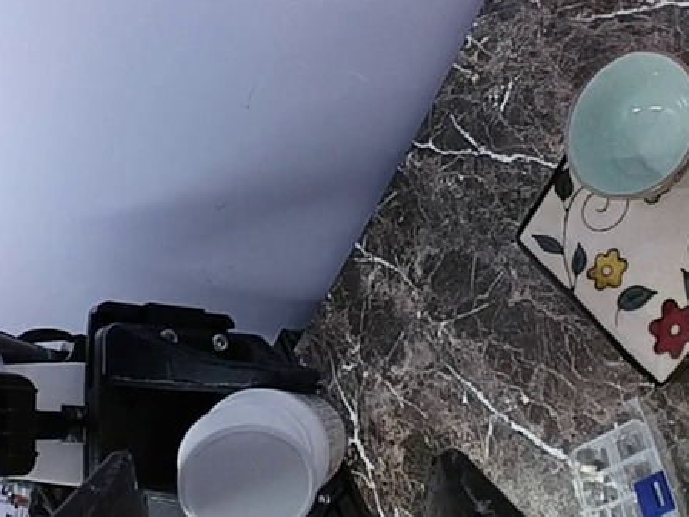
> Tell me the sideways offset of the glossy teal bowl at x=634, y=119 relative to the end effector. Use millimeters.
Right 274 millimeters
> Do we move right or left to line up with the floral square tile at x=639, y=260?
Right
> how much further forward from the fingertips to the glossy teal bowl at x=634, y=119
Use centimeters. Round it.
28 centimeters
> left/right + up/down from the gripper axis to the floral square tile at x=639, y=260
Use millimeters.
Right 272 millimeters, down 94 millimeters
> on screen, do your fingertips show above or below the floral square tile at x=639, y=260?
Below
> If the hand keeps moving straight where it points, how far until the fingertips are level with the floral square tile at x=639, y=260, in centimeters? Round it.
23 centimeters
